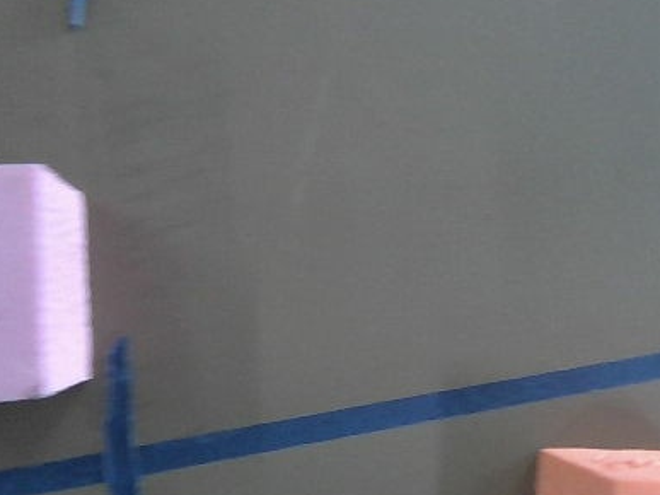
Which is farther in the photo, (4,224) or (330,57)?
(330,57)

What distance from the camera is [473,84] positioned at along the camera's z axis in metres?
0.278

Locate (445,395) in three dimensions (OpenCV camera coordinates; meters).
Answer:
(0.040, 0.051, 0.268)

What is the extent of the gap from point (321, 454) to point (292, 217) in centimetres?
7.9

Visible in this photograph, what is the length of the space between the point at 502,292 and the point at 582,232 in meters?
0.037

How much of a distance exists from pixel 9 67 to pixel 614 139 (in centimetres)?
20.5

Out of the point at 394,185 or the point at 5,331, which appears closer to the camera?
the point at 5,331

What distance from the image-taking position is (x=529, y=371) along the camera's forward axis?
27.1 centimetres

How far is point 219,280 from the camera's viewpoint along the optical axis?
0.263 m

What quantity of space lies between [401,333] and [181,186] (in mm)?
87

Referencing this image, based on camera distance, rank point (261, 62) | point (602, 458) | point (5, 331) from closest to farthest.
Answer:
point (5, 331)
point (602, 458)
point (261, 62)

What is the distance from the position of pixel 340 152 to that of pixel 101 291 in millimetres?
89

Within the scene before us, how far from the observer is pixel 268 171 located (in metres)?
0.268

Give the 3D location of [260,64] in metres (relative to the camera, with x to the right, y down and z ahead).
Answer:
(-0.023, -0.061, 0.270)

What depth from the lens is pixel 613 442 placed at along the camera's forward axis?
0.272 metres

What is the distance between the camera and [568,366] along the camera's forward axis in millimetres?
273

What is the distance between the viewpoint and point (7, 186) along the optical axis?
216 mm

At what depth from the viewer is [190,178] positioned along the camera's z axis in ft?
0.869

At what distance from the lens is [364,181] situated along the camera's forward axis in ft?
0.889

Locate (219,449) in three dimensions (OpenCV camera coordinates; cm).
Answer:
(-3.6, 6.5, 25.8)

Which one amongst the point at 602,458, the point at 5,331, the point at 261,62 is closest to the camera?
the point at 5,331

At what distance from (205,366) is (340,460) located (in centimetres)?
5.4

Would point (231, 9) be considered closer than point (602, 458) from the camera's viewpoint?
No
